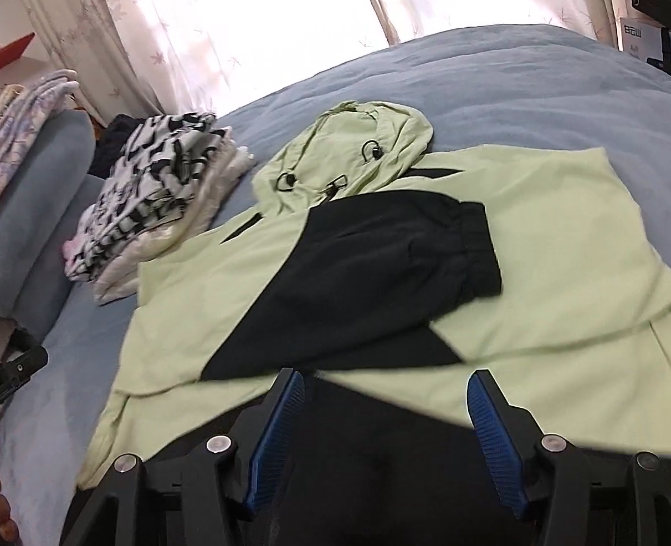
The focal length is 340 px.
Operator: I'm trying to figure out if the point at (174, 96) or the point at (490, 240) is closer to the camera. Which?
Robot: point at (490, 240)
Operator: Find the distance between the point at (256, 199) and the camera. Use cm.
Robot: 52.2
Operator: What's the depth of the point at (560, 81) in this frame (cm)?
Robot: 43.0
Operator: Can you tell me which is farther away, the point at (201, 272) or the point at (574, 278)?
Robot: point at (201, 272)
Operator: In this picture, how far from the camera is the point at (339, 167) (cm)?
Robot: 45.4
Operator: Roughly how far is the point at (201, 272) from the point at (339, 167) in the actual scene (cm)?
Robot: 23.4
